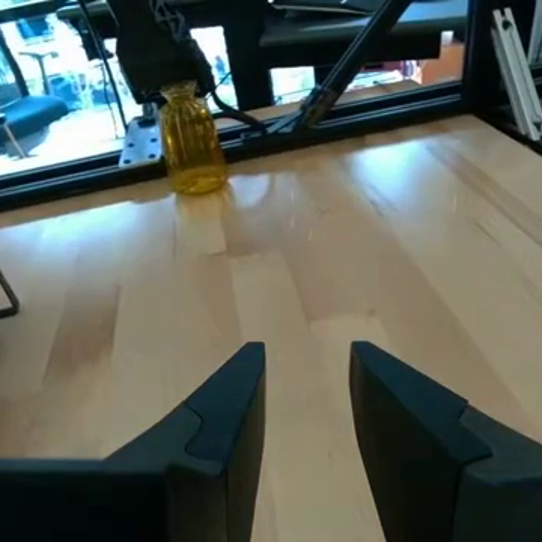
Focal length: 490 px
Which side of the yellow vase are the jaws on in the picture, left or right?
right

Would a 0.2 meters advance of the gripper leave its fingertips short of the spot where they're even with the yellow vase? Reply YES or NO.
YES

